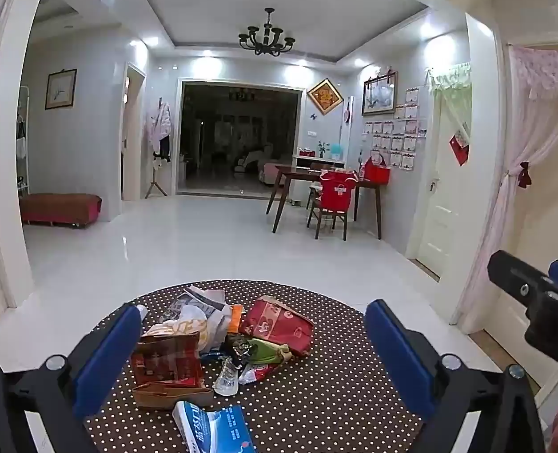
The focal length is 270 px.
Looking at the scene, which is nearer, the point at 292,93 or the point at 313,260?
the point at 313,260

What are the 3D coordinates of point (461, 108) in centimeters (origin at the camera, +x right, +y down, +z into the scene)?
(184.7, -115.9, 208.6)

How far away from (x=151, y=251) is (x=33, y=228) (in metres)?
1.847

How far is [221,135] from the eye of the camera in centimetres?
539.3

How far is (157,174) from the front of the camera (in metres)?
4.518

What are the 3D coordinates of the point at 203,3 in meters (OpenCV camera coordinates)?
(-0.850, -2.753, 2.438)

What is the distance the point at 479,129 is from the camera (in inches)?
59.20

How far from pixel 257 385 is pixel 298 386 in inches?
2.40

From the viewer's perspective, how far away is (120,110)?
2.965 meters

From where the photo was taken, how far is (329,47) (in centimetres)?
371.8

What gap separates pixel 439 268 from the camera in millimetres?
2611

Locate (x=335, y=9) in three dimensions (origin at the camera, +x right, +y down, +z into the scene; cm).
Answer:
(73.6, -255.0, 244.3)

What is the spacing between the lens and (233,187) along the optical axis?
543.1 centimetres

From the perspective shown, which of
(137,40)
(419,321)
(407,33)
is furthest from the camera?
(137,40)

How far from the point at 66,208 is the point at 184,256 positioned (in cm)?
171.9

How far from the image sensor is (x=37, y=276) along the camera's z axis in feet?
5.127

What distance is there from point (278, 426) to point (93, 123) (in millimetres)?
3736

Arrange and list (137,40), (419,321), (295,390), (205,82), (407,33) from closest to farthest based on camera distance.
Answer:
1. (295,390)
2. (419,321)
3. (407,33)
4. (137,40)
5. (205,82)

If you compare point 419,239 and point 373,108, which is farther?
point 373,108

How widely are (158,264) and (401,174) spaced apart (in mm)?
2992

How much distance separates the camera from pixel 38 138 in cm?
248.3

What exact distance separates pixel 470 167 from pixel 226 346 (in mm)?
2057

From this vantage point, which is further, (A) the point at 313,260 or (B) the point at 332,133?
(B) the point at 332,133
